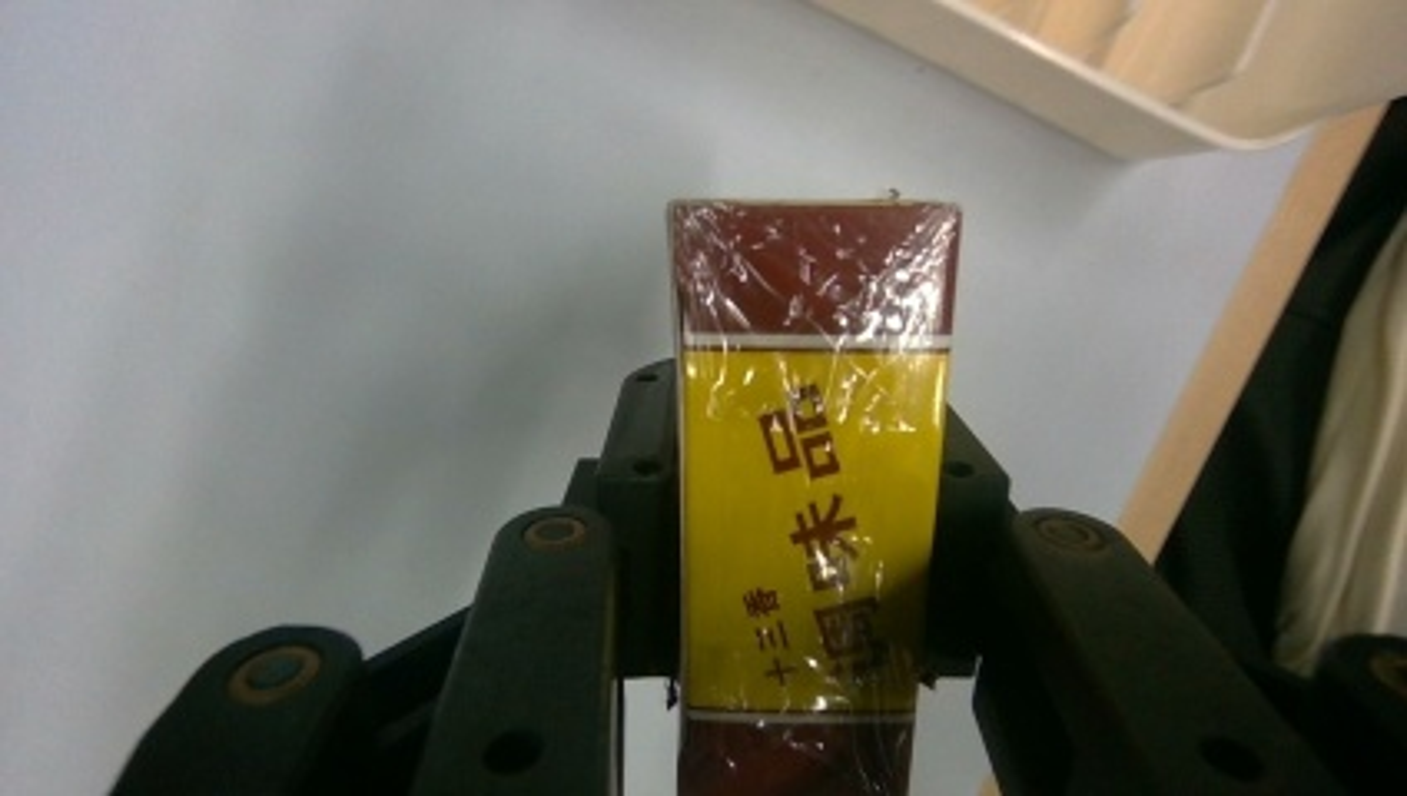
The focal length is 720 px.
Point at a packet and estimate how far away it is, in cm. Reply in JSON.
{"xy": [814, 283], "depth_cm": 7.2}
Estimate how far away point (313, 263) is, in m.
0.22
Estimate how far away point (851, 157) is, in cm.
23.2
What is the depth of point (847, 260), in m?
0.07
